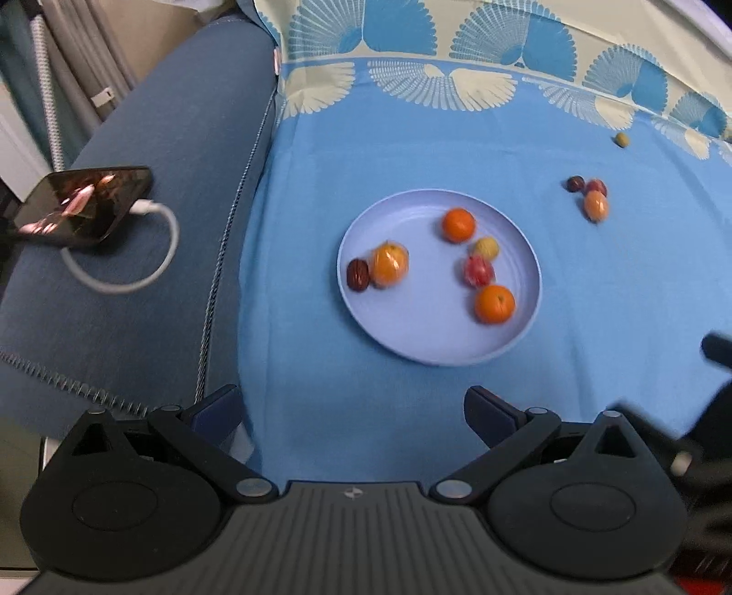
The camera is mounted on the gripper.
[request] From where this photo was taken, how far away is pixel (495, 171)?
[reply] Approx. 398 mm
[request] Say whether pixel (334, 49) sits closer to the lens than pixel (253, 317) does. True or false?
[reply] False
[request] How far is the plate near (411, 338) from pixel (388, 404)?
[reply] Approx. 63 mm
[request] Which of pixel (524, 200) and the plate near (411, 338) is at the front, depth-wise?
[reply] The plate near (411, 338)
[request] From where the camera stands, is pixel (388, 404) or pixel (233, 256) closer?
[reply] Pixel (388, 404)
